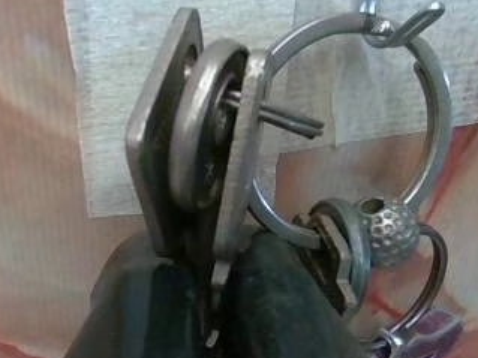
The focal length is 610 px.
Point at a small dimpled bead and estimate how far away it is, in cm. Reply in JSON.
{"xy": [390, 222], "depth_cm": 11.1}
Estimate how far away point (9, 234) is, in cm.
11.3
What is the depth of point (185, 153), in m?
0.085
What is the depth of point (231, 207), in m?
0.087
